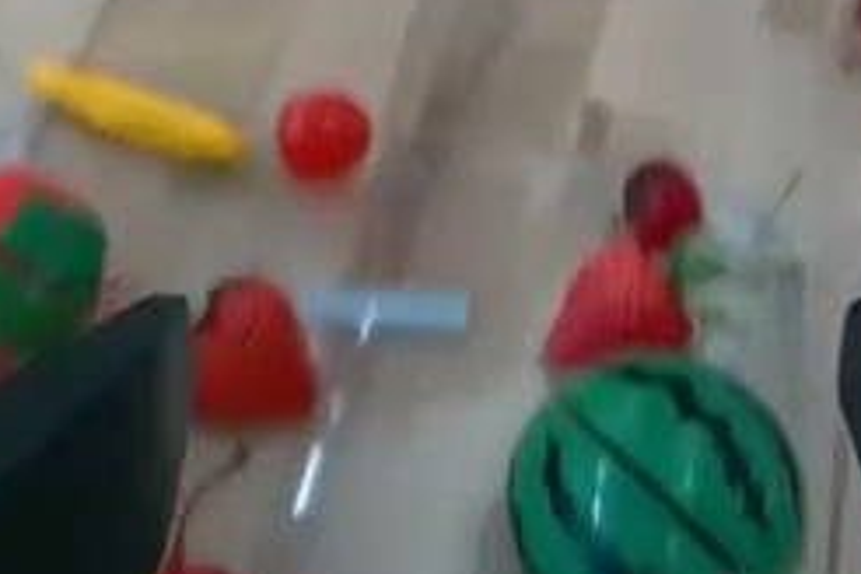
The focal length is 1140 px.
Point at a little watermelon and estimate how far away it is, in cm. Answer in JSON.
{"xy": [656, 498], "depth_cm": 21.1}
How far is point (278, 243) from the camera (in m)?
0.301
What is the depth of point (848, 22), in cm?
34.8
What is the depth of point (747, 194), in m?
0.315
